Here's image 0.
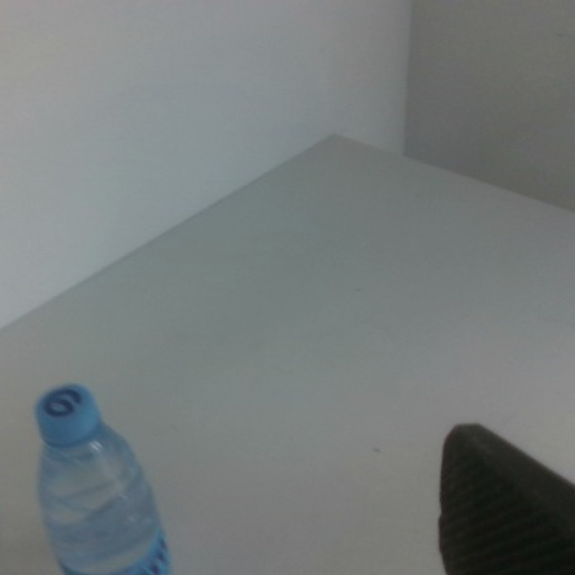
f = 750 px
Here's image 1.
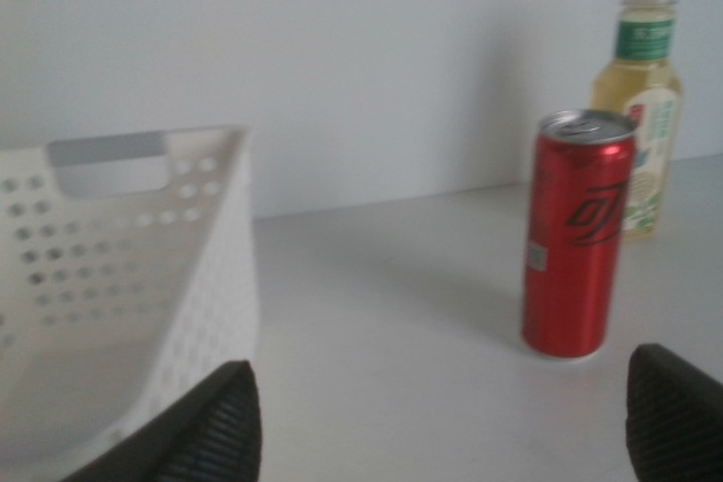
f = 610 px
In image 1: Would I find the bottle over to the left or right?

Right

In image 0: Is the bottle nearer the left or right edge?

Left

